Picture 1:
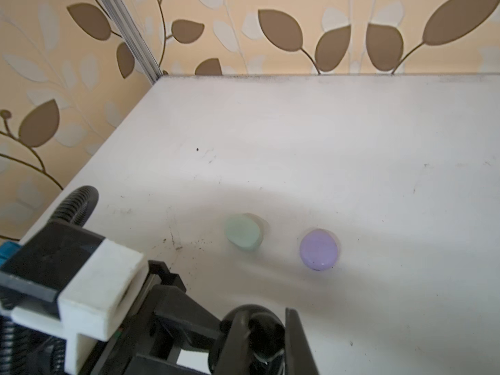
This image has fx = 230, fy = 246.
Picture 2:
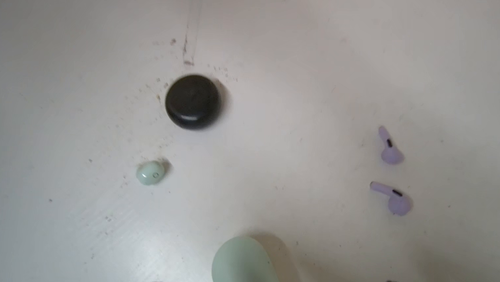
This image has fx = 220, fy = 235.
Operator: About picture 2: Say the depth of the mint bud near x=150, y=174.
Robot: 18.5 cm.
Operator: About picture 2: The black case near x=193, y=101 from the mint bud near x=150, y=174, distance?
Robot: 6.8 cm.
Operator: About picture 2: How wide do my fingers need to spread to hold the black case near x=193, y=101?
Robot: 4.9 cm.
